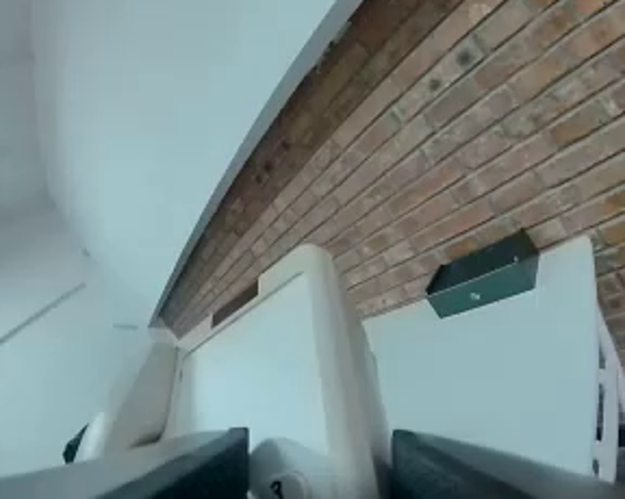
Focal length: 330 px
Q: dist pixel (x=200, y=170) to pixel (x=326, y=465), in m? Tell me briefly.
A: Roughly 1.127 m.
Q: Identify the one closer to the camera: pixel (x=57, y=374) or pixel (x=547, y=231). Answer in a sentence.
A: I'd say pixel (x=547, y=231).
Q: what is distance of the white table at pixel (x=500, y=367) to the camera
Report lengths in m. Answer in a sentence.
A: It's roughly 0.496 m from the lens.
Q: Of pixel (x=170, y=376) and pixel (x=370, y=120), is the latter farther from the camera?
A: yes
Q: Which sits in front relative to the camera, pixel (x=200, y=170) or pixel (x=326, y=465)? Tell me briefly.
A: Pixel (x=326, y=465), I think.
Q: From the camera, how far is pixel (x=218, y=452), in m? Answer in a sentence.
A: I'd estimate 0.079 m.
